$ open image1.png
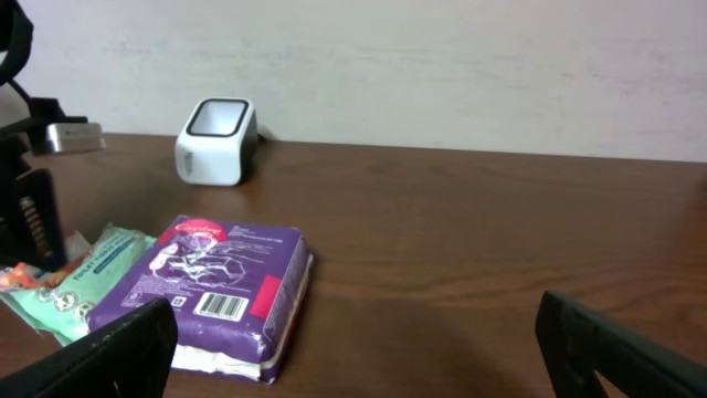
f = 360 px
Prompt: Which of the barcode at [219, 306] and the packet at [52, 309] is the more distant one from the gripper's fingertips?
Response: packet

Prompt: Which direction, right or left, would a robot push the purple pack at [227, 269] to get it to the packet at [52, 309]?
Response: left

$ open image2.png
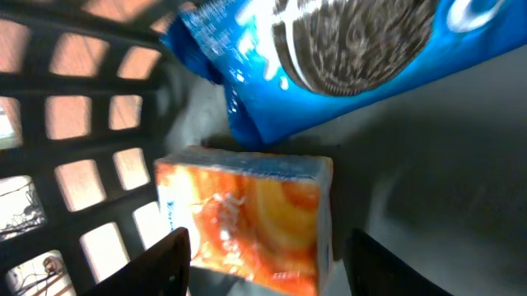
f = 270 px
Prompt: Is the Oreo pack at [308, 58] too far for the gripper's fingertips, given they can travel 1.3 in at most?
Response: Yes

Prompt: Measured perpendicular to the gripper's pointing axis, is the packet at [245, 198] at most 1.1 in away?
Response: Yes

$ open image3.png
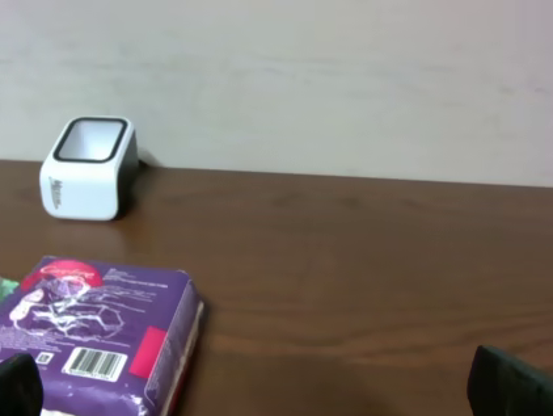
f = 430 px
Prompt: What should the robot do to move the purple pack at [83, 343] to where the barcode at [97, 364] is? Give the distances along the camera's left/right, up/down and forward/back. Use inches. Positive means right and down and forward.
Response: [0.5, 0.3, -0.4]

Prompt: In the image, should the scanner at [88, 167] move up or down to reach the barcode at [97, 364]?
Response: down

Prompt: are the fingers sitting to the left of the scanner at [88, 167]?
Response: No

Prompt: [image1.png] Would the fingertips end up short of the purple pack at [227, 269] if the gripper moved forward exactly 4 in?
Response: Yes

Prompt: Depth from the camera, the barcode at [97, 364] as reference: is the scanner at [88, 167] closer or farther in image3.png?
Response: farther

